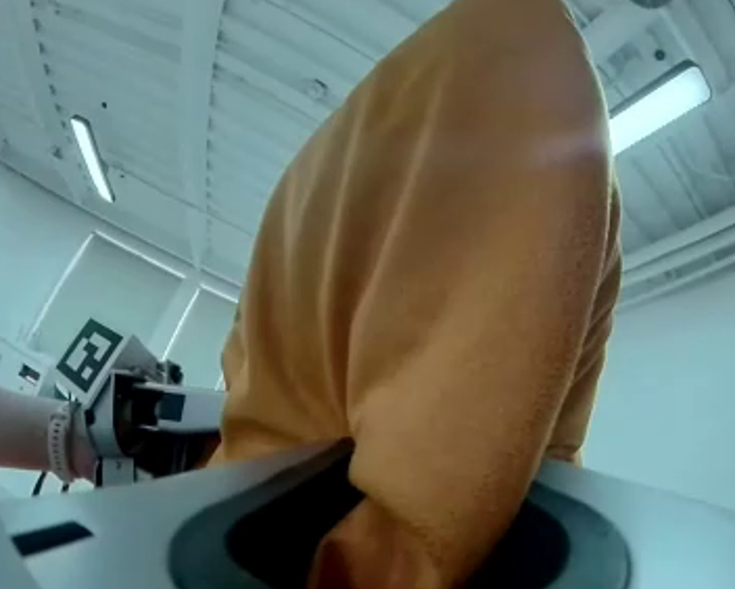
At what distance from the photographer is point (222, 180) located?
267.5cm

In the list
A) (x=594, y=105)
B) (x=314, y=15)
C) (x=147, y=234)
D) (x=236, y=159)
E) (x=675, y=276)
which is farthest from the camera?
(x=147, y=234)

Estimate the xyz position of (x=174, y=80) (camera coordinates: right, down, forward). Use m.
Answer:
(-1.408, -1.497, 1.835)

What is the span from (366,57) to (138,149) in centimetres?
244.6

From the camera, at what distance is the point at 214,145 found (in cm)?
232.0

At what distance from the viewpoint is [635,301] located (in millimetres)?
1751

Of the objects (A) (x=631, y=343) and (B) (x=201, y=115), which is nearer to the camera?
(A) (x=631, y=343)

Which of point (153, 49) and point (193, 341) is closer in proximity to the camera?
point (153, 49)

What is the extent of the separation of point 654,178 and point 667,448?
162.2 centimetres

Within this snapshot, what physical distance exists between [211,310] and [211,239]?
42.06 inches

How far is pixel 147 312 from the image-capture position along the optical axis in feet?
12.662

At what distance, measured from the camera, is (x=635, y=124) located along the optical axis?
926 millimetres

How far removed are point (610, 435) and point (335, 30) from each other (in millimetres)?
2935

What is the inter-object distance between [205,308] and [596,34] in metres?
4.776

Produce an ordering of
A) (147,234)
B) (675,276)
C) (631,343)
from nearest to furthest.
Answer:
(675,276) < (631,343) < (147,234)

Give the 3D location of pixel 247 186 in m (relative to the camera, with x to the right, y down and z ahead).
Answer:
(-1.068, -0.938, 2.650)

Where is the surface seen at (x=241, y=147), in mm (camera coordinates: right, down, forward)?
(-996, -1129, 2266)

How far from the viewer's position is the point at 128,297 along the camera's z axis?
3.805 m

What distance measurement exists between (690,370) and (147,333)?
5.434 meters

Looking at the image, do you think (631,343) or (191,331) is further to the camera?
(191,331)

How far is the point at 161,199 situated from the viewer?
3123 millimetres

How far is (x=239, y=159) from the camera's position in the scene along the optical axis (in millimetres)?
2387

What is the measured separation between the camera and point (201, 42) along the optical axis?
145.8 cm
